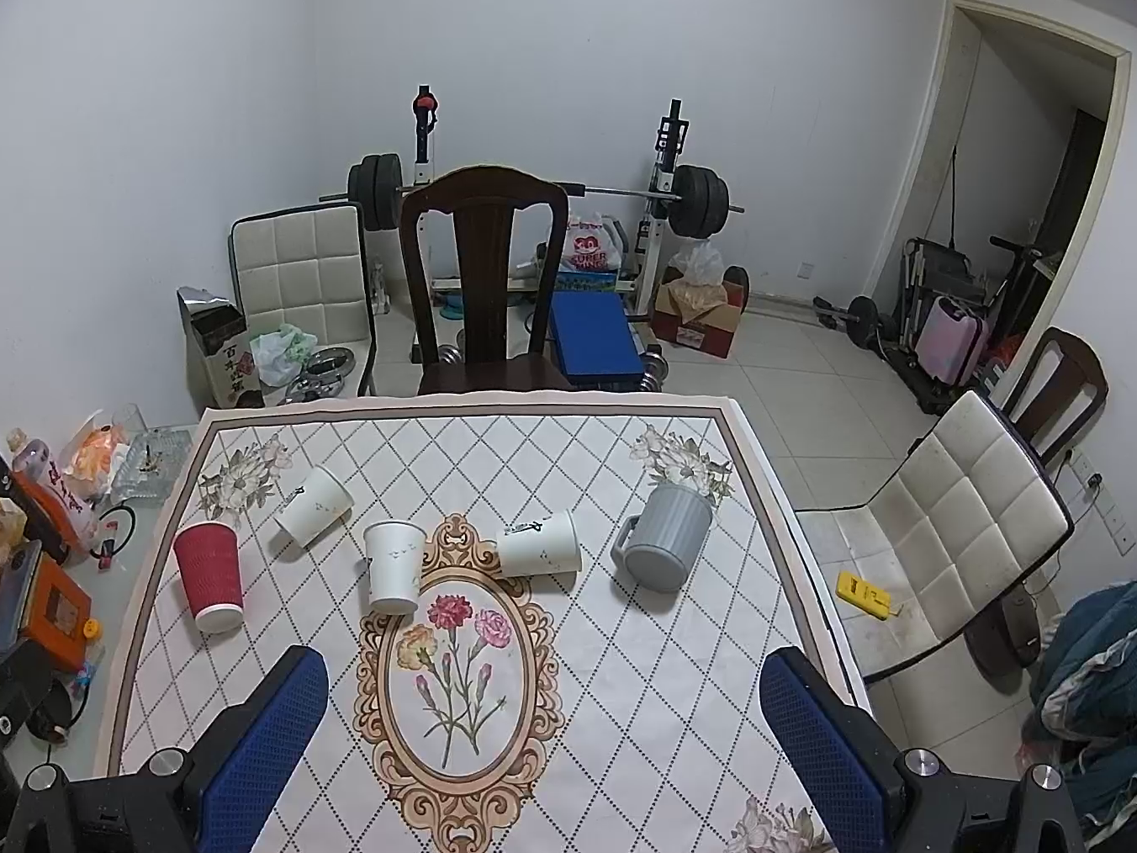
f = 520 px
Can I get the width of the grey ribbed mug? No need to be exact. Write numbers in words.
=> Eight centimetres.
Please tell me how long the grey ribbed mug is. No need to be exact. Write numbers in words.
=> Thirteen centimetres.
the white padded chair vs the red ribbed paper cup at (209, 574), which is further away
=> The white padded chair.
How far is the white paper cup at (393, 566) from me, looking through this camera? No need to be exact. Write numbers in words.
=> Fifty-three centimetres.
